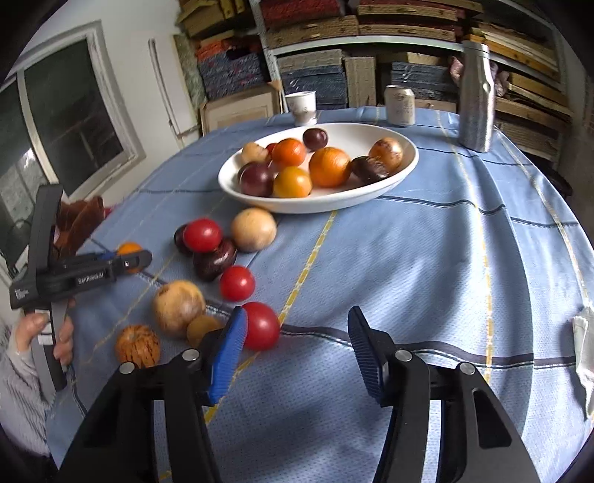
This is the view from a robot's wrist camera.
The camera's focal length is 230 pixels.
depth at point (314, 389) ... 5 inches
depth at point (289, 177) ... 9 inches
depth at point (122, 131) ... 38 inches
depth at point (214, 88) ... 51 inches
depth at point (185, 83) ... 46 inches
